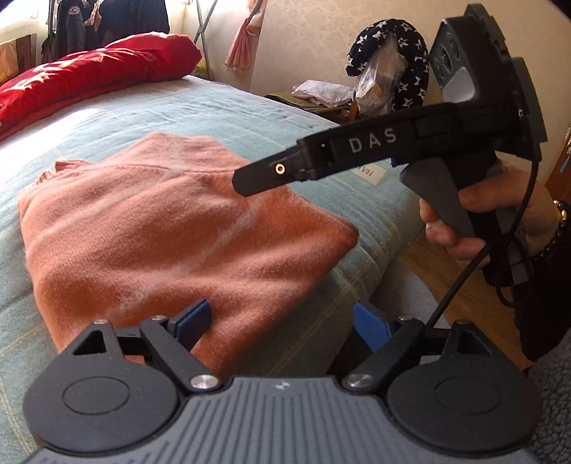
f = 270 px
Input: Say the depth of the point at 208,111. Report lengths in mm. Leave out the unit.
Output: 524
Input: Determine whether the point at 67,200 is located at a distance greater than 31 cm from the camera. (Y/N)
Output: N
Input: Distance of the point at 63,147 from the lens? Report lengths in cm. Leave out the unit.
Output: 33.2
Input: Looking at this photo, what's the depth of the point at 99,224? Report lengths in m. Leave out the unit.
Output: 0.159
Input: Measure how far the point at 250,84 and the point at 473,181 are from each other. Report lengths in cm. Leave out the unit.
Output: 209.8
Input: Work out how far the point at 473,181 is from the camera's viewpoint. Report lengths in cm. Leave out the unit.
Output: 11.9
